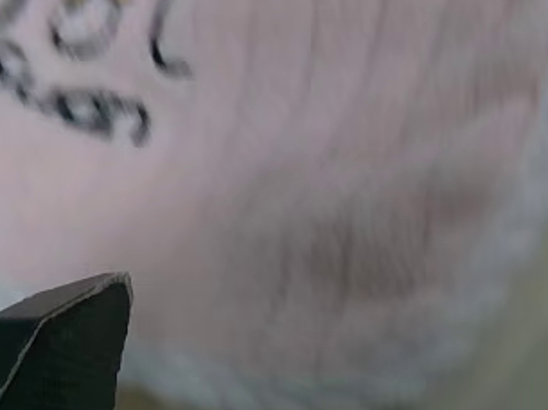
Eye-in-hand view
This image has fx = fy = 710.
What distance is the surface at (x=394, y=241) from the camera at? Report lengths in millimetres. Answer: It's about 111 millimetres away.
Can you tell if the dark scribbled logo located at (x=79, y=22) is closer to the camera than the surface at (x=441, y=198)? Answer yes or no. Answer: No
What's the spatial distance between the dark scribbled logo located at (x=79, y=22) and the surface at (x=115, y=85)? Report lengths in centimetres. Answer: My estimate is 2.0 centimetres.
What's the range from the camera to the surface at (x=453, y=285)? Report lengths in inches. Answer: Looks like 4.2 inches.
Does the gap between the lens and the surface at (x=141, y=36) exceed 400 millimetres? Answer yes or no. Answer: No
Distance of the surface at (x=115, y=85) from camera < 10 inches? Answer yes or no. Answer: Yes
